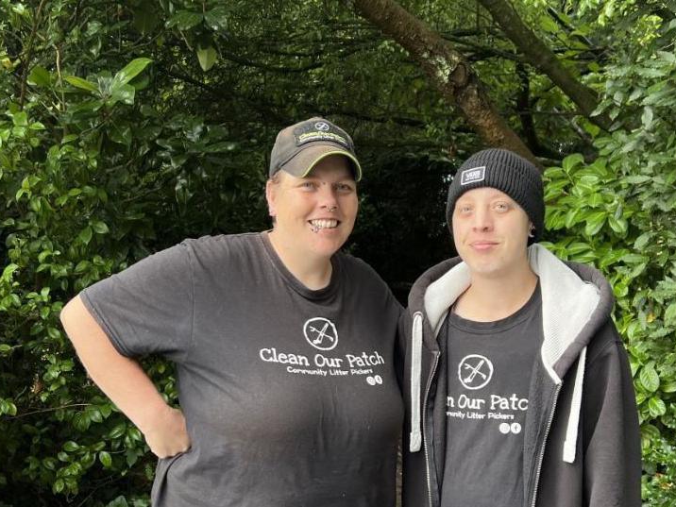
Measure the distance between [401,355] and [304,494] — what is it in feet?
1.79

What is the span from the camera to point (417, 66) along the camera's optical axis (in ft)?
19.4

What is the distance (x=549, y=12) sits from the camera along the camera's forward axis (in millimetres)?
5940

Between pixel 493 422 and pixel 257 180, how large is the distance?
313 cm

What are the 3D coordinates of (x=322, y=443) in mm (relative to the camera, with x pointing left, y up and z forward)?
(41, -503, 2319)

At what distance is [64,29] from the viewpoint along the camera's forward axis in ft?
14.1

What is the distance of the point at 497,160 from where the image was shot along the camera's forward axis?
237cm

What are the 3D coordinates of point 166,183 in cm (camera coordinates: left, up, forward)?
(86, 35, 443)

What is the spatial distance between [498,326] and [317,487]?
2.17ft

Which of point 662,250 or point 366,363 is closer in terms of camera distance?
point 366,363

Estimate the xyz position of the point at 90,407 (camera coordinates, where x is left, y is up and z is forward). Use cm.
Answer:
(113, -70, 400)

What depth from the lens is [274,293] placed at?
2.43m

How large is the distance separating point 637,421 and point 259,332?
1.04 meters

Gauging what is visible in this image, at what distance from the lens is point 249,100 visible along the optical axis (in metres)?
5.74

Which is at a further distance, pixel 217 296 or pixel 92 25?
pixel 92 25

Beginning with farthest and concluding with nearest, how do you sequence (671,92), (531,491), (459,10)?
1. (459,10)
2. (671,92)
3. (531,491)

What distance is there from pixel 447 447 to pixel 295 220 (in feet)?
2.50

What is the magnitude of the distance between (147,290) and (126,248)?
197 centimetres

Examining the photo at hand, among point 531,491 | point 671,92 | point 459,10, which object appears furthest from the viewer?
point 459,10

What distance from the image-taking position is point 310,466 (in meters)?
2.31

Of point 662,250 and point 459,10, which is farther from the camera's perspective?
point 459,10

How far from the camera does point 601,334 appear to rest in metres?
2.28

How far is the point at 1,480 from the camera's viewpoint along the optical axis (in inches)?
158
